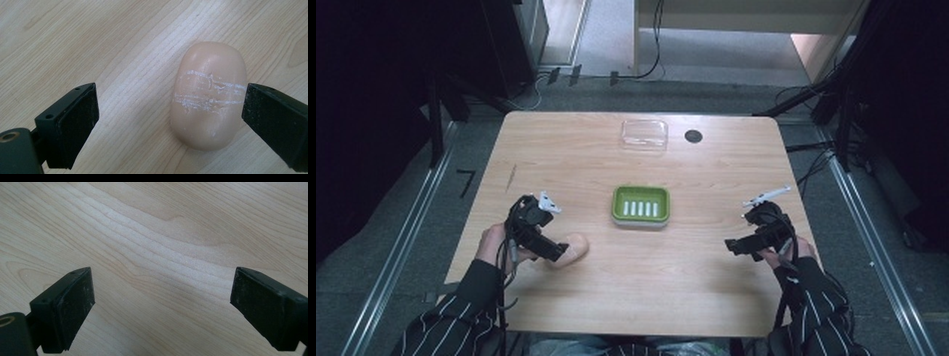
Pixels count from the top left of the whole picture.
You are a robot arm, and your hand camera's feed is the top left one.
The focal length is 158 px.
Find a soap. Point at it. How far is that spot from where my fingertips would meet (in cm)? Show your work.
Where the fingertips would meet: at (167, 97), depth ≈ 11.4 cm
Soap: at (208, 95), depth ≈ 12.2 cm
Forward = object depth - fingertip depth = 12.2 - 11.4 = 0.8 cm
Right of the fingertips ≈ 3.3 cm
Down from the fingertips ≈ -0.1 cm
Straight-line distance = √(forward² + right² + down²) = √(0.8² + 3.3² + (-0.1)²) = 3.4 cm
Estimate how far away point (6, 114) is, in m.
0.17
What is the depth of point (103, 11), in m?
0.17
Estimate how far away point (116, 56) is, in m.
0.16
